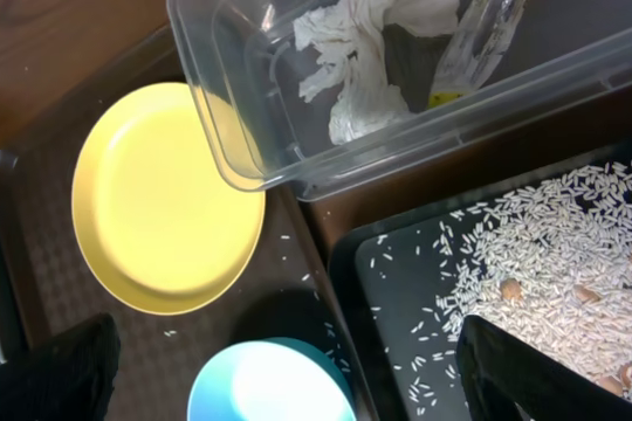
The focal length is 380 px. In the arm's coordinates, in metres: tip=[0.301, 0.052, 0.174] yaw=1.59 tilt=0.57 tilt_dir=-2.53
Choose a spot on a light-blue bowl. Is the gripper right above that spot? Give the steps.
Light-blue bowl: at (268, 386)
Spot straight below the gripper: (373, 268)
Offset right in the picture ≈ -0.079 m
Offset up in the picture ≈ -0.093 m
Picture right, in the arm's axes = (cos(yaw), sin(yaw)) = (cos(1.59), sin(1.59)) = (-0.019, 1.000)
Picture up, in the arm's axes = (-sin(yaw), cos(yaw)) = (-1.000, -0.019)
Move = offset right * picture right + offset up * picture up = -0.079 * (-0.019, 1.000) + (-0.093) * (-1.000, -0.019) = (0.095, -0.077) m
Goal = tip + move = (0.301, 0.052) + (0.095, -0.077) = (0.396, -0.025) m
Distance to move = sqrt(0.095^2 + (-0.077)^2) = 0.122 m
Lined up (within 0.02 m)? 0.122 >= 0.02, so no
